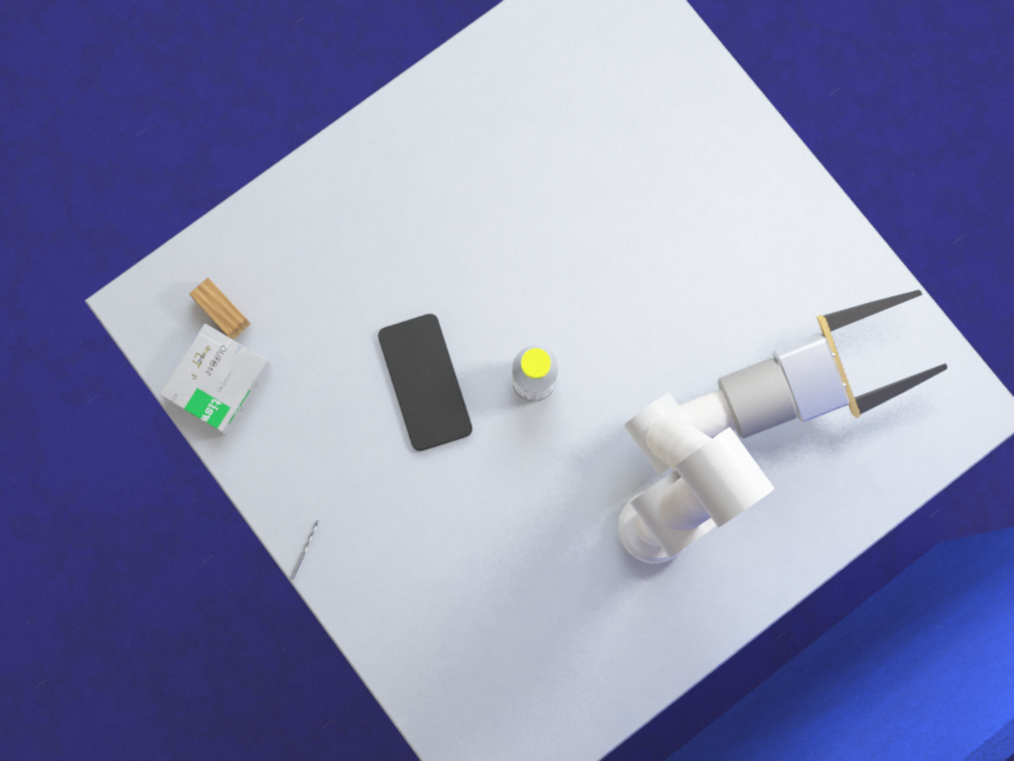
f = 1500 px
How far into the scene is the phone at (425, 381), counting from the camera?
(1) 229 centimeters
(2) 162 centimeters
(2)
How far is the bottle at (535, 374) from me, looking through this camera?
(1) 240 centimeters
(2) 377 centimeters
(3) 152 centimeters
(3)
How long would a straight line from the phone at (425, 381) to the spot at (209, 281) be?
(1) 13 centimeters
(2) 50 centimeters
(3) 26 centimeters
(3)
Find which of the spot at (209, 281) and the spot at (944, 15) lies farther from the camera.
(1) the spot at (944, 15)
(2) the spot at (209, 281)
(1)
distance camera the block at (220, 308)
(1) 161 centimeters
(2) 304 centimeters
(1)
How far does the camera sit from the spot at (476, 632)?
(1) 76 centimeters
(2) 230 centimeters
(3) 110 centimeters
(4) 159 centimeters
(4)
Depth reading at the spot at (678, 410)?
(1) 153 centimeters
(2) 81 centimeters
(1)
